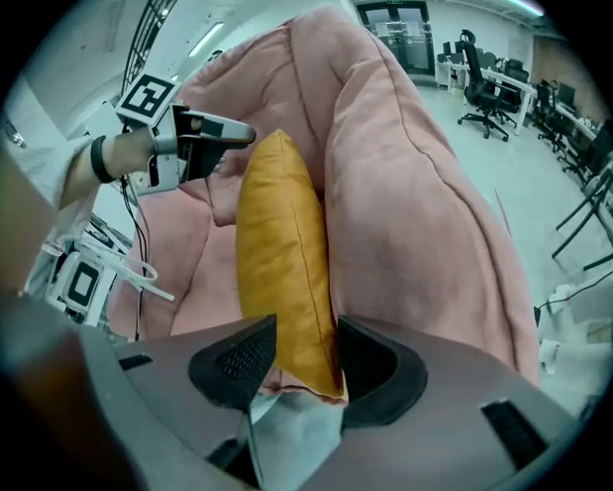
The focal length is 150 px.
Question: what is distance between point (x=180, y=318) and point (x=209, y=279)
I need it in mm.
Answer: Estimated: 109 mm.

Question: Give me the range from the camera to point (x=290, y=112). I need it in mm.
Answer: Its depth is about 268 mm.

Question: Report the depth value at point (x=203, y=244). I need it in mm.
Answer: It's about 352 mm away.

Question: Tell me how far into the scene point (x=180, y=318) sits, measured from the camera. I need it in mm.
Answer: Somewhere near 242 mm.

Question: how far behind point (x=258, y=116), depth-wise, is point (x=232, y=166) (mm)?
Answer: 74 mm behind.

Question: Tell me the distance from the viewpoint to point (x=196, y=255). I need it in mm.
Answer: Roughly 326 mm.

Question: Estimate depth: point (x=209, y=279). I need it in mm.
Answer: Looks like 303 mm.

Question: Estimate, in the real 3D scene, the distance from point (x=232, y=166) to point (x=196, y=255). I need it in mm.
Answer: Straight line: 261 mm.

